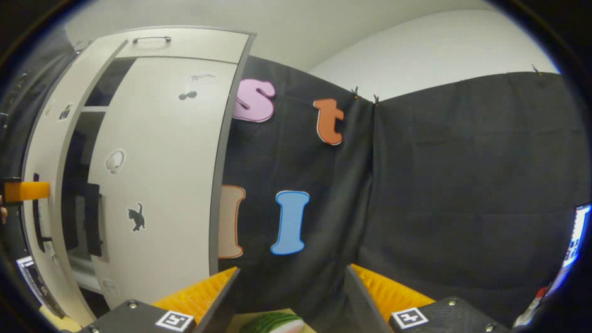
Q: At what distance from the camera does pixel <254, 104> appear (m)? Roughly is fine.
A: 0.78 metres
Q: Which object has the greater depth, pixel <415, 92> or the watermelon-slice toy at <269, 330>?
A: Pixel <415, 92>
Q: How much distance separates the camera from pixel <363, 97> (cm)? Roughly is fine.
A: 109 centimetres
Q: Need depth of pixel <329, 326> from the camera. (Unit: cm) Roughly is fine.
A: 83 centimetres
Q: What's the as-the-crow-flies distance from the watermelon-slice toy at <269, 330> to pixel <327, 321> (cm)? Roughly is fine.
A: 58 centimetres
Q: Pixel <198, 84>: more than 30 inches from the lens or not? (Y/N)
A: N
